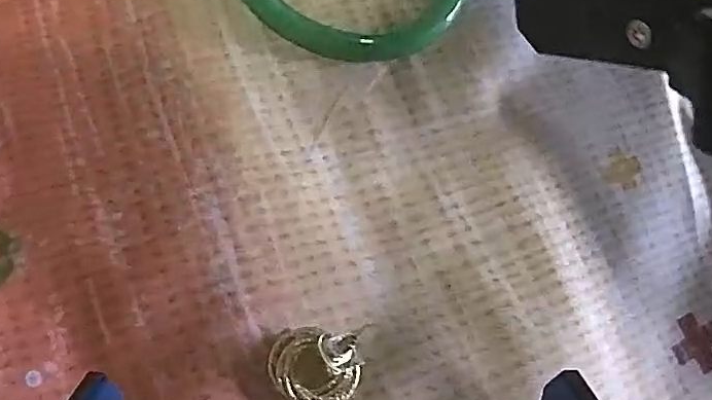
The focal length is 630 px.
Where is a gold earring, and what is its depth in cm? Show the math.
Position in the image: (317, 368)
Endpoints: (265, 369), (361, 369)
Apparent size = 361 - 265 = 96 px
True size ≈ 2.2 cm
Distance from the camera = focal length * true size / apparent size = 630 * 2.2 / 96 = 14.4 cm
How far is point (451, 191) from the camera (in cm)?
16.6
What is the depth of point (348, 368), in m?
0.143
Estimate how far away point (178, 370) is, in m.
0.136
